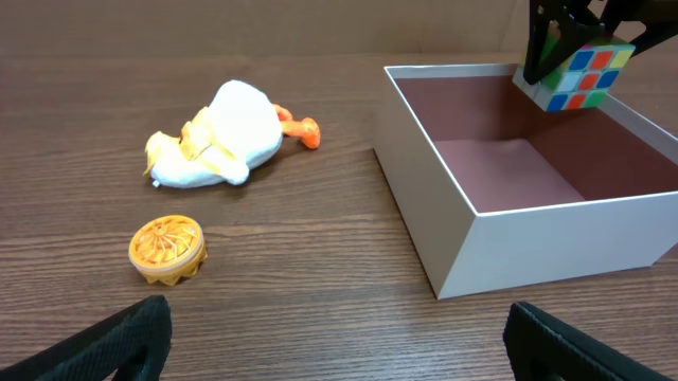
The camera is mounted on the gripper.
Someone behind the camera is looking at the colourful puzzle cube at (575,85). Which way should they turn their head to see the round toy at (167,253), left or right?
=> left
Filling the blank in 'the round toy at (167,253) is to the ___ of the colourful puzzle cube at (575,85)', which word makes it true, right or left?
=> left
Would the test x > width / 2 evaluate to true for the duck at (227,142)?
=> no
